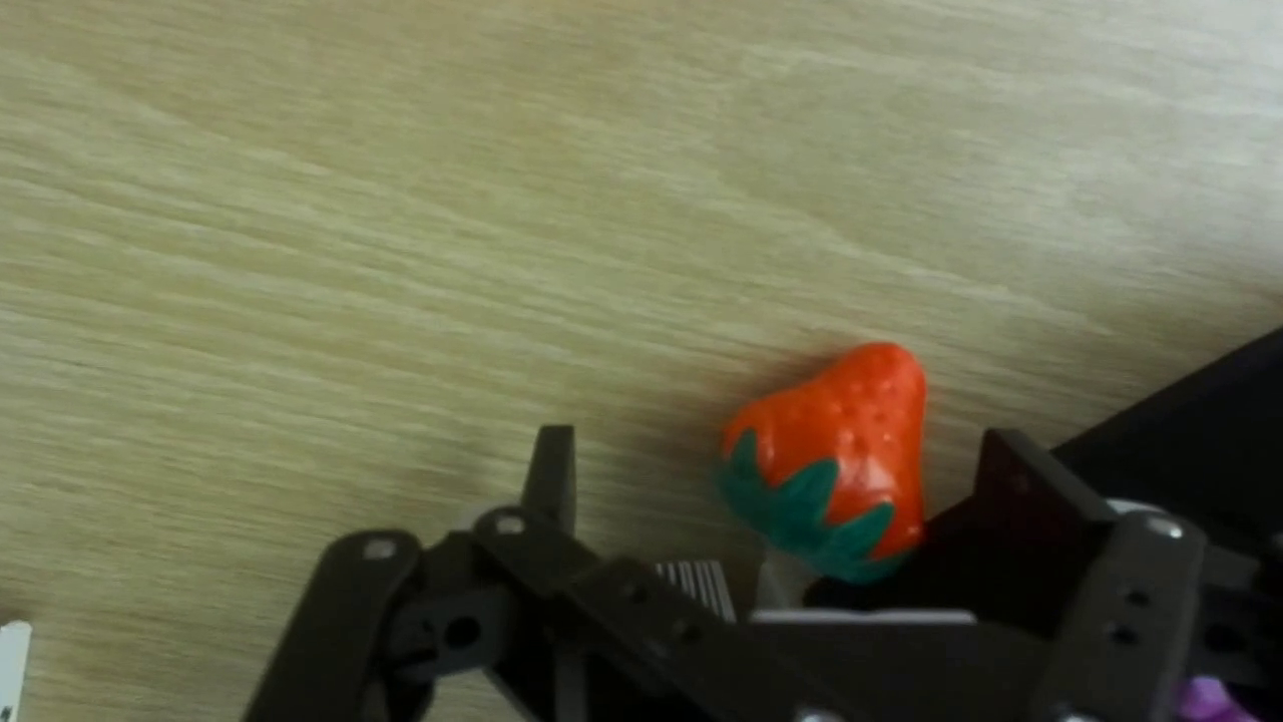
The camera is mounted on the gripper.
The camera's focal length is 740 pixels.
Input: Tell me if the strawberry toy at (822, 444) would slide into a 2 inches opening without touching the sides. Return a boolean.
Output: True
